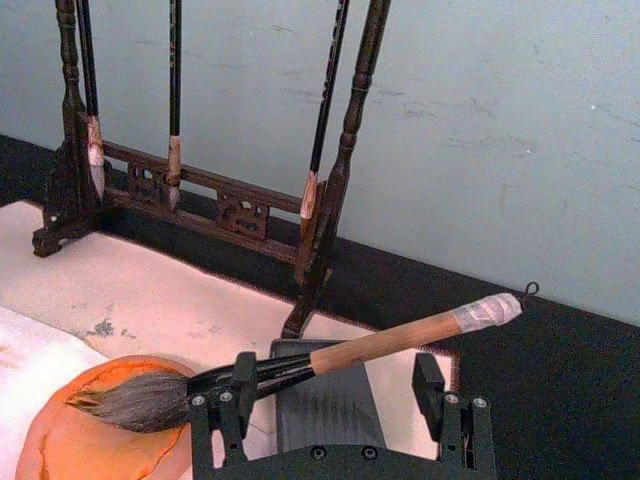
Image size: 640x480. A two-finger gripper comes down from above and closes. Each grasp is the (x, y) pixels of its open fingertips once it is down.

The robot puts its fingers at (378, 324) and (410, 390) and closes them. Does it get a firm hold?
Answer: Yes

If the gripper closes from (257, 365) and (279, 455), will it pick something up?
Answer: No

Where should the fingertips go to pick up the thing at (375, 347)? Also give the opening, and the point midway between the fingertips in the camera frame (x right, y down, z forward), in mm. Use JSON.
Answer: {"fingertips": [[353, 318], [420, 406]], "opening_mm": 68, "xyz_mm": [37, 66, 222]}

